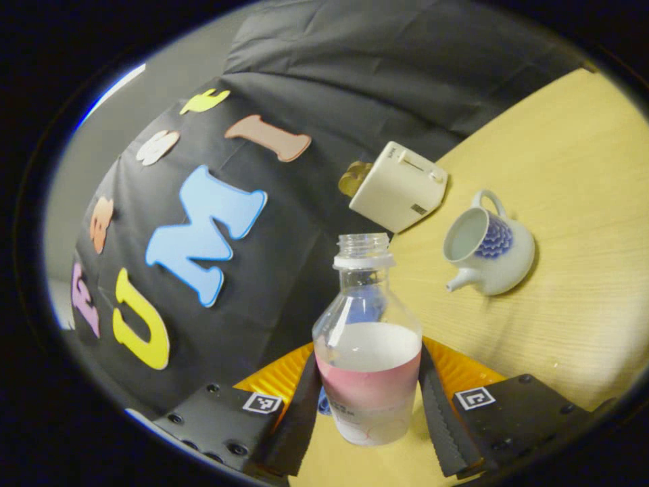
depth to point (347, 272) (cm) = 11
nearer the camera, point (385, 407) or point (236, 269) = point (385, 407)
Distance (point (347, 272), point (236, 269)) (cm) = 52
